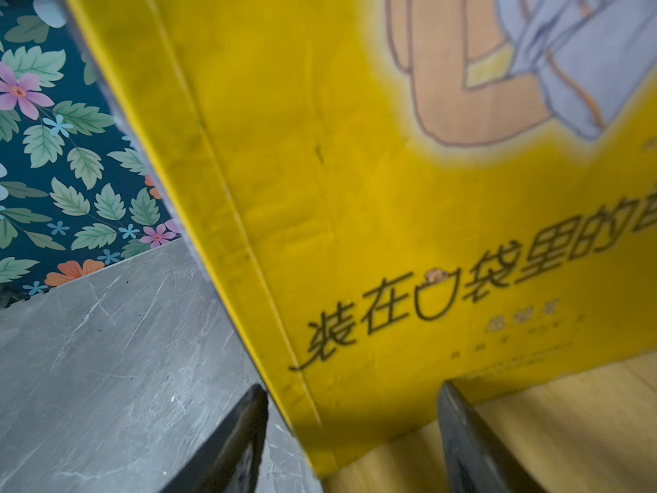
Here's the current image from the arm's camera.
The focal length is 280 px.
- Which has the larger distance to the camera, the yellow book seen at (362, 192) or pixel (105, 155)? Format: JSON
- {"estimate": "pixel (105, 155)"}
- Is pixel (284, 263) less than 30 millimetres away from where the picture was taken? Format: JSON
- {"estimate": false}
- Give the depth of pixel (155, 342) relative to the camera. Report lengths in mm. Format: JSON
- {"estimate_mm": 411}
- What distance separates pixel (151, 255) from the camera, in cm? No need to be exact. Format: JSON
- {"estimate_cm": 54}
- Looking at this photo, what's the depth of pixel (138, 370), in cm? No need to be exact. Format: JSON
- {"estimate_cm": 39}
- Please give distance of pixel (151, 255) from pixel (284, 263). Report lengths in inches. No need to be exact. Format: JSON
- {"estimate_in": 23}
